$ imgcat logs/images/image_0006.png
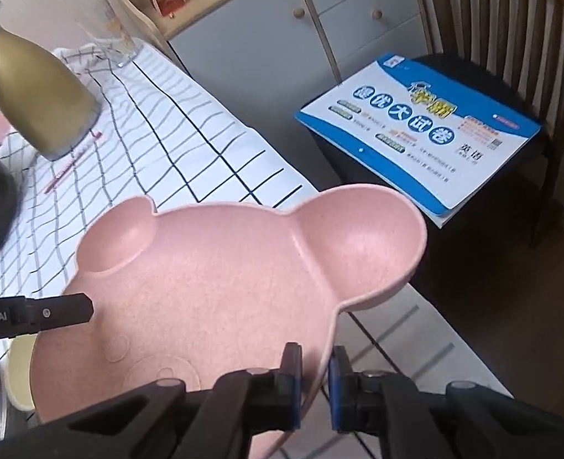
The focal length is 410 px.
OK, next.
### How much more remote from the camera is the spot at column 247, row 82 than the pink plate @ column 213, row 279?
62.8 cm

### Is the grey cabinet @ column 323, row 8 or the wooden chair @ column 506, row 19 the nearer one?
the wooden chair

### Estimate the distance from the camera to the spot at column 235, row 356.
17.4 cm

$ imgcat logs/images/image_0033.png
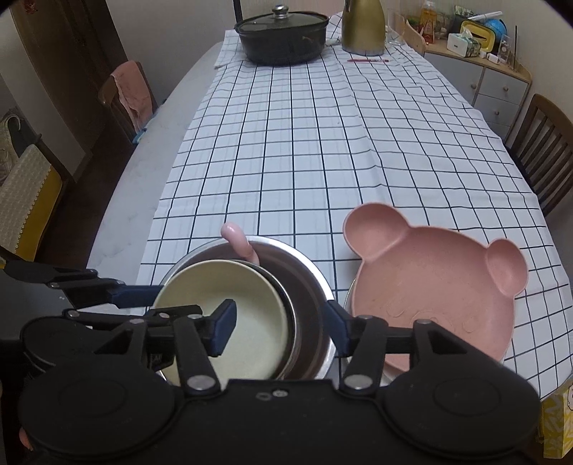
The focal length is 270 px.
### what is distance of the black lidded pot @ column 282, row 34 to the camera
52.4 cm

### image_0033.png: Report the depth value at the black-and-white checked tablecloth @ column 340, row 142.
42.7 cm

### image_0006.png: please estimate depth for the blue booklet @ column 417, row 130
73.9 cm

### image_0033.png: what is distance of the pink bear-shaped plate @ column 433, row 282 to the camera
25.8 cm

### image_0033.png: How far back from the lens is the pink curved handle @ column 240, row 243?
24.4 cm

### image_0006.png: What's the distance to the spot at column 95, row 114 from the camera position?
64.9 cm

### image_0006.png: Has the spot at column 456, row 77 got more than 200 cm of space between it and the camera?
no

